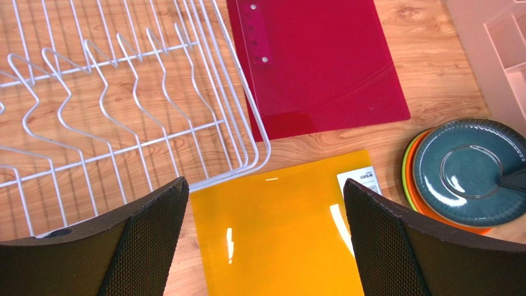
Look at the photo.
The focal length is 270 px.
Tell me the along-axis distance from the gripper's tips to the teal-grey plate at (471,150). [cm] Tell me briefly.
Roughly 15.8 centimeters.

My fingers vs the dish rack at (123,81): how far apart, left to right (cm)? Tell me briefly.
That's 18.4 centimeters to the left.

In the left-right direction, how far is the orange plate at (417,200) from the fingers (cm)? Tell me briefly.
It comes to 19.6 centimeters to the right.

How far should you strafe to line up with the teal-grey plate at (471,150) (cm)? Tell me briefly.
For the teal-grey plate at (471,150): 28.7 centimeters to the right.

